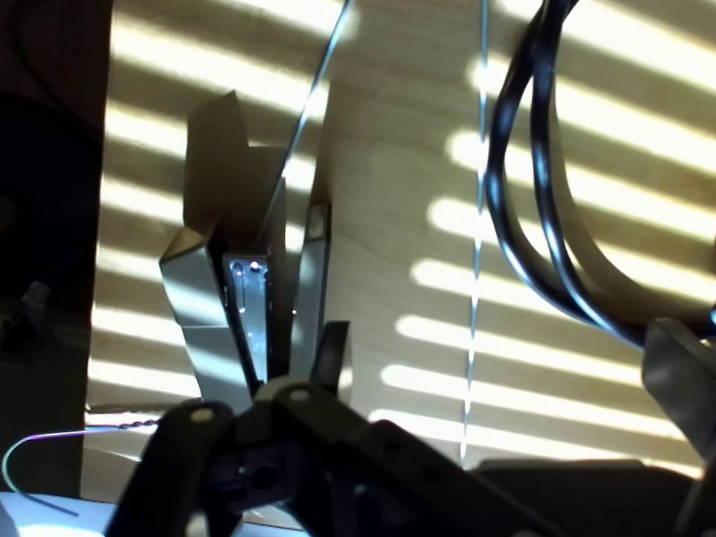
For this image, determine the depth of the table at (395, 172).
22.6 centimetres or so.
How much distance separates the camera from the stapler at (208, 312)?
Around 21.3 centimetres.
Point (631, 99) or point (175, 337): which one is nearer the camera?
Point (631, 99) is nearer.
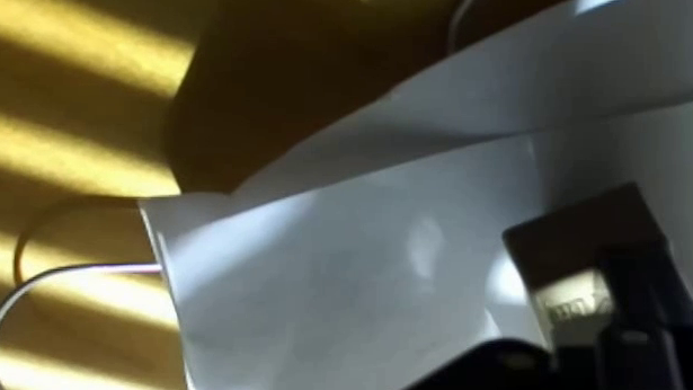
For this image, determine the depth of point (633, 362).
11.5 centimetres or so.
How much distance separates the camera from point (138, 254)?
Around 21.6 centimetres.
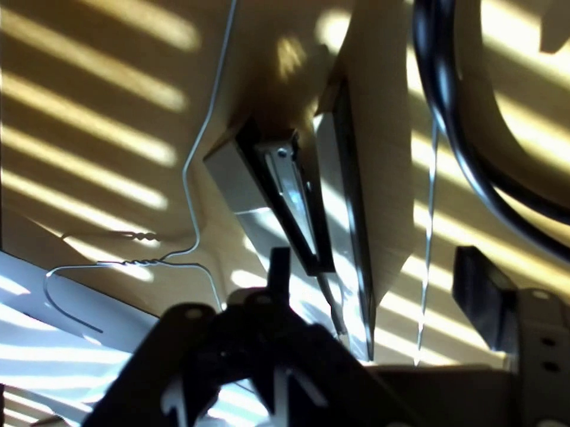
For this image, determine the depth of the grey-and-black metal stapler at (295, 195).
19.6 centimetres or so.
How much distance separates the camera from point (126, 402)?
Around 8.5 centimetres.
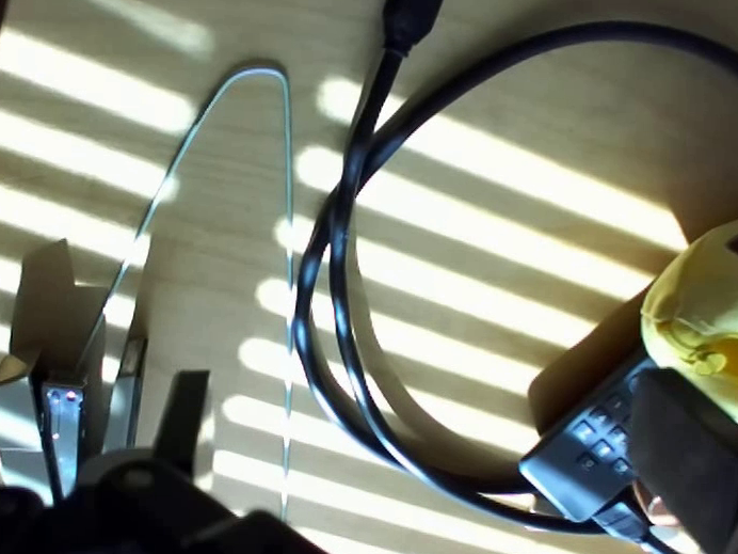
For this image, determine the depth of point (695, 30).
33.8 centimetres or so.
How much distance separates the camera from point (433, 310)?
Around 36.2 centimetres.
